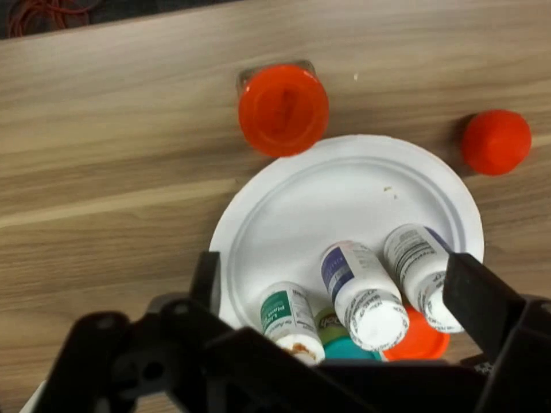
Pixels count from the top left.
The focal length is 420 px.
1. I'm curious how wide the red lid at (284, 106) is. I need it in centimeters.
4.2
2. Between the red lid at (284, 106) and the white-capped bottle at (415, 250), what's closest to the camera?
red lid
